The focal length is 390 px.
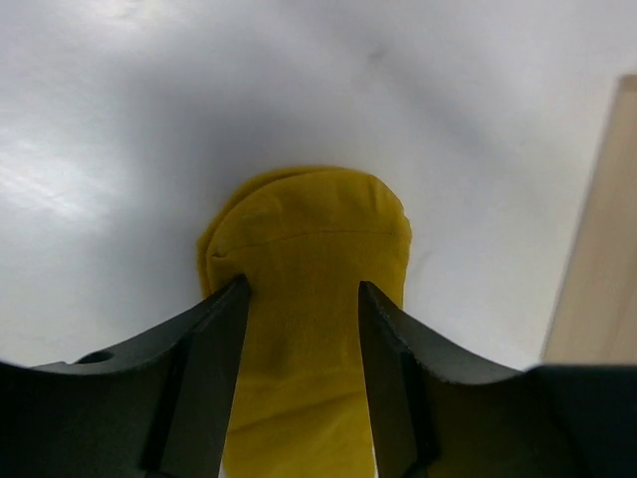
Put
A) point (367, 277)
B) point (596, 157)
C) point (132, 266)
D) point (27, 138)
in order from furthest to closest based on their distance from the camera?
point (596, 157), point (367, 277), point (132, 266), point (27, 138)

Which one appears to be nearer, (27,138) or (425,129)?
(27,138)

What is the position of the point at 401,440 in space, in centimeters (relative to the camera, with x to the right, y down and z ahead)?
(1.5, 3.6, 7.0)

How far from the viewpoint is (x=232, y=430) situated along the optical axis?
6.42 inches

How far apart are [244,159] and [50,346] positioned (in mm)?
98

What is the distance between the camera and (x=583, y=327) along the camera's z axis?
0.661 feet

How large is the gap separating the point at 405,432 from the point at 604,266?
17.4 centimetres

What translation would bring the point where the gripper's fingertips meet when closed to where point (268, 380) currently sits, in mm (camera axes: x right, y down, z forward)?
(-14, 39, 8)

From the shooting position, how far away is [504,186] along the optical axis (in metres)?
0.17

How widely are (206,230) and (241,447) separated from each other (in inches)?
3.79

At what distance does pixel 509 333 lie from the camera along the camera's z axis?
213 millimetres

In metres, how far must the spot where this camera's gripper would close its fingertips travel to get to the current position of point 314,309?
0.01

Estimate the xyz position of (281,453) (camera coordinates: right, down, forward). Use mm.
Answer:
(-16, 94, 172)

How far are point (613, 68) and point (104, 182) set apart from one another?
212mm

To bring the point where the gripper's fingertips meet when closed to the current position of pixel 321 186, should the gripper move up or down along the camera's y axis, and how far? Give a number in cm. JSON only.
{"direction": "up", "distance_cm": 3.8}

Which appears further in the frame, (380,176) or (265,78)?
(380,176)

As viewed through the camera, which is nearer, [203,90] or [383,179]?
[203,90]

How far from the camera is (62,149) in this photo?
11.9cm

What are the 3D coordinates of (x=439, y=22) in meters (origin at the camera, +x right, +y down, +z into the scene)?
(0.044, -0.079, 0.139)

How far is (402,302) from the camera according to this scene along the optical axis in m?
0.18

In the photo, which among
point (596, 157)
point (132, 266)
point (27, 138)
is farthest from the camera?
point (596, 157)

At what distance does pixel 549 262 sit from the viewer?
0.20m

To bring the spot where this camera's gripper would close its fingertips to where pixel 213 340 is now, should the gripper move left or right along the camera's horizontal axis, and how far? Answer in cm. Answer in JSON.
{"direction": "left", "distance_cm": 2.1}

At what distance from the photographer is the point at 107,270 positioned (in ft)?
0.45

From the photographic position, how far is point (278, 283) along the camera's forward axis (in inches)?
5.87

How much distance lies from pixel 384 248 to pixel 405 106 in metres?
0.06

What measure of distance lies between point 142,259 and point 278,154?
0.202 feet
